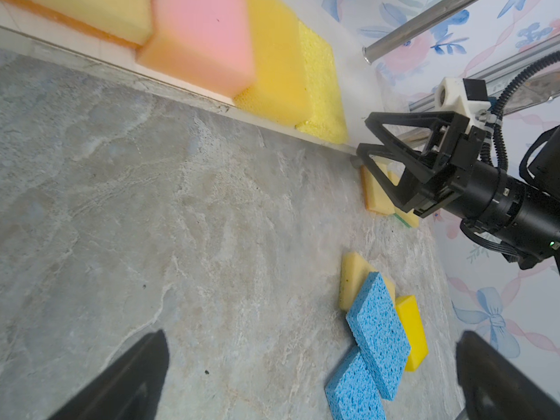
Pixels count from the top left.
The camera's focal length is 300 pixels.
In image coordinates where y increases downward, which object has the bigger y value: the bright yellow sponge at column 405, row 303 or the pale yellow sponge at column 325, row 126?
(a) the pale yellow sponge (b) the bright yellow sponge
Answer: b
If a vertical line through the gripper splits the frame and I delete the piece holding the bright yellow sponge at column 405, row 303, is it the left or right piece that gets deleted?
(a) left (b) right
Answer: b
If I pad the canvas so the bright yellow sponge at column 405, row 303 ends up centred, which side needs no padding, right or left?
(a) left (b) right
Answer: a
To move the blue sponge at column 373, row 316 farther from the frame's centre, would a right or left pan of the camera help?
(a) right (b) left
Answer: b
